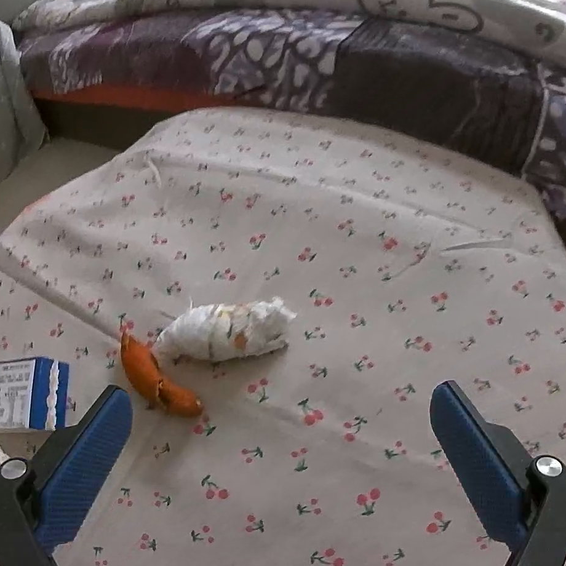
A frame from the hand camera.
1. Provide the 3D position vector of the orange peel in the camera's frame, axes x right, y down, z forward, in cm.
-8.2, 5.4, 23.3
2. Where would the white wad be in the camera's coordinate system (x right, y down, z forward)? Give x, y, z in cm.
-3.4, 2.9, 23.1
